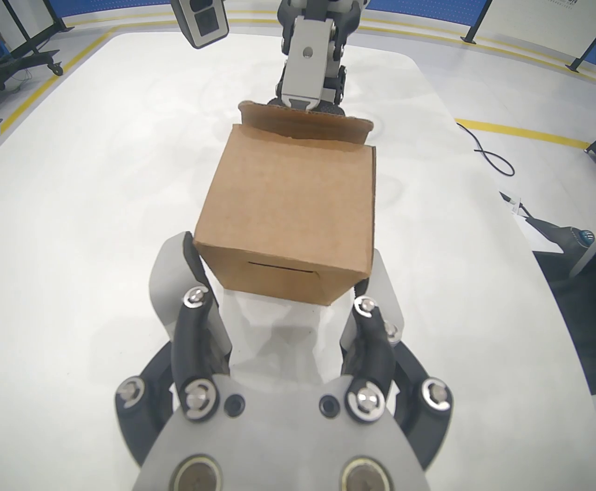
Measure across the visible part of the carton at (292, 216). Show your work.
Physical size ≈ 8.1 cm
Opposite edges: (204, 202), (374, 230)
Size in the image = √((374 - 204)² + (230 - 202)²) = 172 px
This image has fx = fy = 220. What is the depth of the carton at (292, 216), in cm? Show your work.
Depth = focal length · physical size / size in the image = 220 · 8.1 / 172 = 10.4 cm
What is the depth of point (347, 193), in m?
0.110
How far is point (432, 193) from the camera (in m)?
0.234
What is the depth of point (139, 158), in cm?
23.1
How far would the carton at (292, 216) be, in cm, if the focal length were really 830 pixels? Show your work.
Depth = focal length · physical size / size in the image = 830 · 8.1 / 172 = 39.1 cm
